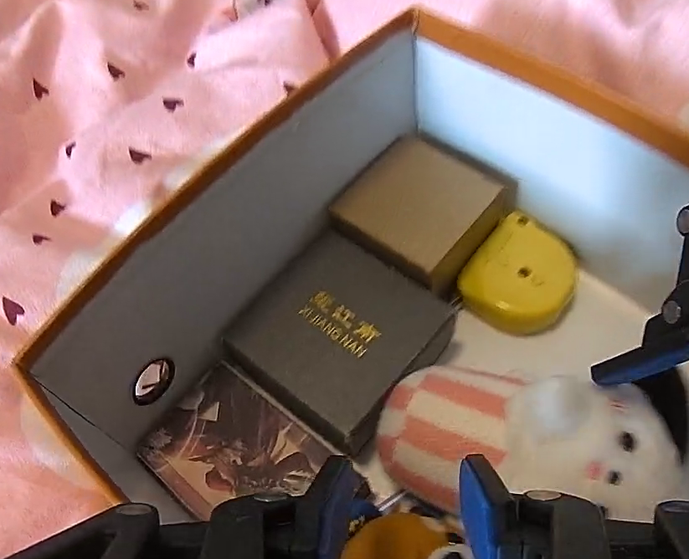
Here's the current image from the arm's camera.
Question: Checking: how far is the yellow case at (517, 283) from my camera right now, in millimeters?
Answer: Approximately 283 millimeters.

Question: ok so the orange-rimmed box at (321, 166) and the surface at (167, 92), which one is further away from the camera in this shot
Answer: The surface at (167, 92).

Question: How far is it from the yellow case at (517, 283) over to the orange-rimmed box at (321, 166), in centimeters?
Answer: Approximately 10.5 centimeters.

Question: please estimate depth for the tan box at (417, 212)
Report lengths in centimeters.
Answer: Approximately 27.9 centimeters.

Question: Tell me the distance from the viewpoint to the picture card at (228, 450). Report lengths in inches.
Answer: Approximately 9.9 inches.

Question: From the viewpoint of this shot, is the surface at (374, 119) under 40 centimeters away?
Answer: Yes.

